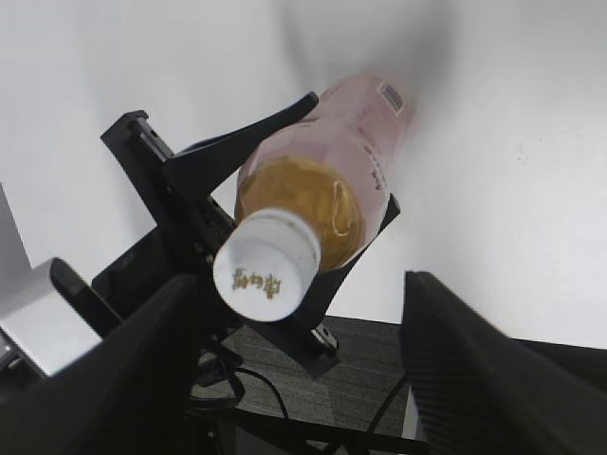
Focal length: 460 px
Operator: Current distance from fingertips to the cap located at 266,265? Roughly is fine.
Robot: 0.02 meters.
